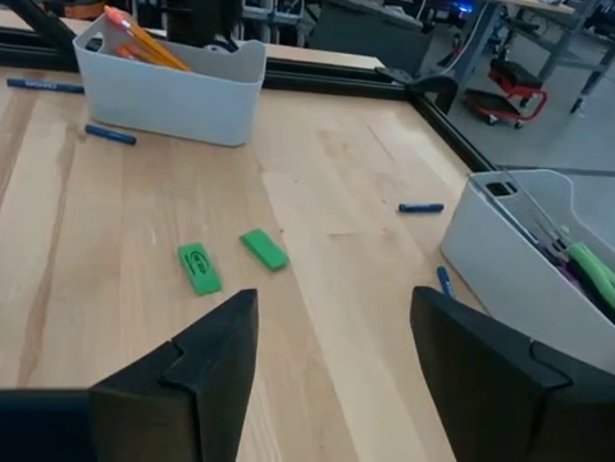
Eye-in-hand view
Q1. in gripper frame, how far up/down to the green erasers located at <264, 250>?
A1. The gripper's vertical error to the green erasers located at <264, 250>, expressed in its own frame, is 8.7 cm down.

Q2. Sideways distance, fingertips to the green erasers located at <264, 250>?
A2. That's 3.7 cm to the left.

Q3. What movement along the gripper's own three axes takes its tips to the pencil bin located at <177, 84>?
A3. It's 13.1 cm to the left, 4.9 cm up and 35.1 cm forward.

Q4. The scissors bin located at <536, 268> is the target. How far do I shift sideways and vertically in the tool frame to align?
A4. To center the scissors bin located at <536, 268> on the tool axis, the gripper moves 17.7 cm to the right and 8.3 cm down.

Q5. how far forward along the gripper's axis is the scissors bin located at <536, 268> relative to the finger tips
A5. About 19.4 cm, forward only.

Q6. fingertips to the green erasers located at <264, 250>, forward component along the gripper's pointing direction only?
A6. About 23.8 cm along the axis.

